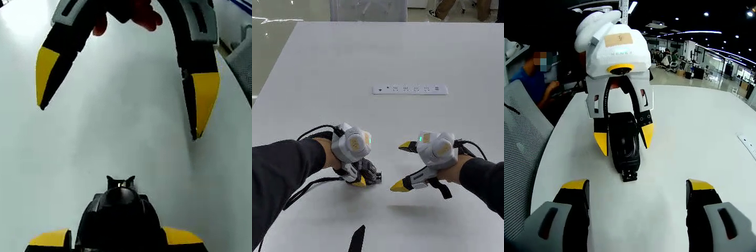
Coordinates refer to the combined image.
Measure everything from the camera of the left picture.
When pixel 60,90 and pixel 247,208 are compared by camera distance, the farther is pixel 60,90.
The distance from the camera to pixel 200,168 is 16.6 cm.
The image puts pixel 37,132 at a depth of 18.7 cm.
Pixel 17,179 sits 15.4 cm from the camera.
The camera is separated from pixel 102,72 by 24.6 cm.
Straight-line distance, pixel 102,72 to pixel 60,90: 6.7 cm.
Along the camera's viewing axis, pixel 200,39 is 10.0 cm out.
